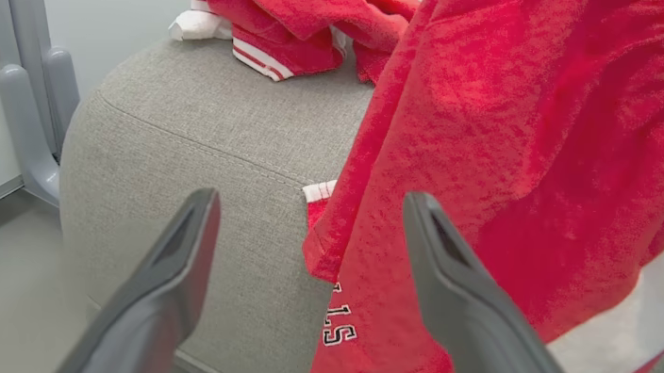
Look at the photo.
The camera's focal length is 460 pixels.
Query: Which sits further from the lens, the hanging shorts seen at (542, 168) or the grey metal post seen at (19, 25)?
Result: the grey metal post
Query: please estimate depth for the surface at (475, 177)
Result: 197 mm
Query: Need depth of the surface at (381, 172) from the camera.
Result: 221 mm
